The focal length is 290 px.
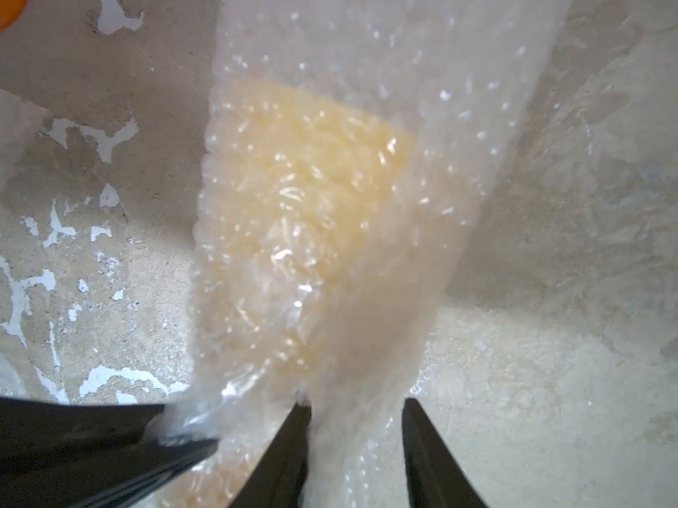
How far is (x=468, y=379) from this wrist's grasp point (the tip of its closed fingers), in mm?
92

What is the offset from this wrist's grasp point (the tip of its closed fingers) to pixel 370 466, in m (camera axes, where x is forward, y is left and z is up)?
(0.079, -0.013, -0.071)

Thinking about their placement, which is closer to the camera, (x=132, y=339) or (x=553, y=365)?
(x=553, y=365)

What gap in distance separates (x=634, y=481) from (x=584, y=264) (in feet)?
0.379

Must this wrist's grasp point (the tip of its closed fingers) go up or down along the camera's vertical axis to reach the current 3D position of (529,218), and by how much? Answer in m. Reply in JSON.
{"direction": "up", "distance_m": 0.067}

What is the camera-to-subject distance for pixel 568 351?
145mm

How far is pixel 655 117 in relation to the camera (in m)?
0.126

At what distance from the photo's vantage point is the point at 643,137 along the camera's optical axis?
0.128m

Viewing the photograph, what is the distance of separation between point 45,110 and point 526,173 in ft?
0.938

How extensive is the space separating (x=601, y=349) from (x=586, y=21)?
0.151 meters

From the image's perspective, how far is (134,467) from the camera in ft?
0.245

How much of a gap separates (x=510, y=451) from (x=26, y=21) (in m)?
0.373

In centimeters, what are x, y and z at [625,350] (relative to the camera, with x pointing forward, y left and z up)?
(14.0, -14.9, -4.7)

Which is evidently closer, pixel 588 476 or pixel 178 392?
pixel 588 476

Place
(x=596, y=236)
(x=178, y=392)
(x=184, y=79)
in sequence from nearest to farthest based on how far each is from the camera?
(x=596, y=236)
(x=184, y=79)
(x=178, y=392)

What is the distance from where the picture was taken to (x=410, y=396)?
164mm

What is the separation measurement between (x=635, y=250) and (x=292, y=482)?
0.590 feet

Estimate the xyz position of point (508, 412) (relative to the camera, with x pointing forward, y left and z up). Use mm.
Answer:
(155, -95, -83)

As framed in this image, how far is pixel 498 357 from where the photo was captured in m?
0.152

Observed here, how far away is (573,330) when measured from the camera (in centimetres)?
14.3

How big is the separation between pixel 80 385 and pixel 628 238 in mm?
344

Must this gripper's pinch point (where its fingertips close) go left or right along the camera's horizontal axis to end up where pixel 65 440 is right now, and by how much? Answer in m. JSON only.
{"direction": "left", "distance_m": 0.069}

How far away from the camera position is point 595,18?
4.99 inches

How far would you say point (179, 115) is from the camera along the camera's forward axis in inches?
6.79

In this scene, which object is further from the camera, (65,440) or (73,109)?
(73,109)

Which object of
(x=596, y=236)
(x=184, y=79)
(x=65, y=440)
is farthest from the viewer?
(x=184, y=79)

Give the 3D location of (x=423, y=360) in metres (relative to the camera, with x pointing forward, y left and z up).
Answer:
(0.160, -0.049, -0.056)
